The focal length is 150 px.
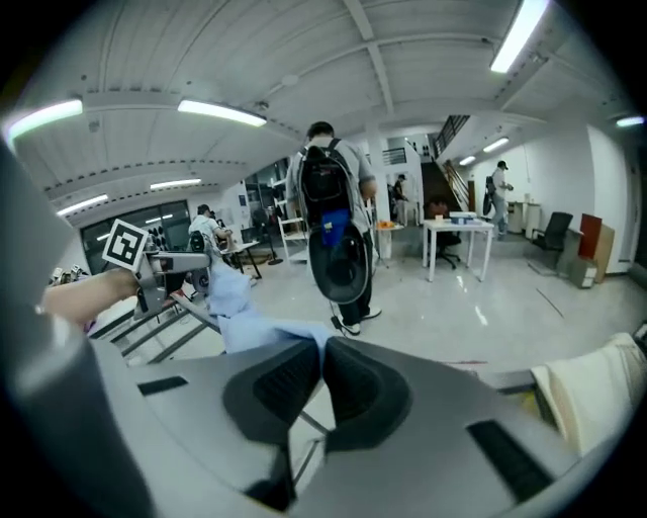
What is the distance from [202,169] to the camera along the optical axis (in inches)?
114.12

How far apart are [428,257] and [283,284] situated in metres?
2.562

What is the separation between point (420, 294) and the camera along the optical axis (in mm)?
1620

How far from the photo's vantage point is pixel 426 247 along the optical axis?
83.59 inches

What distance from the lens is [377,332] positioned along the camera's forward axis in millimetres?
1244

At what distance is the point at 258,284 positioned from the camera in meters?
2.736

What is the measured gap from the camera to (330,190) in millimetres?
787

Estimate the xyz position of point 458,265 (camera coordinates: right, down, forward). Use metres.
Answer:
(2.150, 0.071, 2.029)

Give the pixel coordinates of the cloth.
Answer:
[254,319]

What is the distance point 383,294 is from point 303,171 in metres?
1.598

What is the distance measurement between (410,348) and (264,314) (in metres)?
1.654

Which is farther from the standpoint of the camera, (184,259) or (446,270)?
(446,270)

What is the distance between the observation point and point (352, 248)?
830 millimetres

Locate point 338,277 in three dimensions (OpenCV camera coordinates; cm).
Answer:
(6.9, 9.9, 90.3)

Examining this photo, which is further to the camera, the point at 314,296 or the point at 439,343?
the point at 314,296

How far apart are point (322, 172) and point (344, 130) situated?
2.687m

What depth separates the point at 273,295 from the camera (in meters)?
2.220
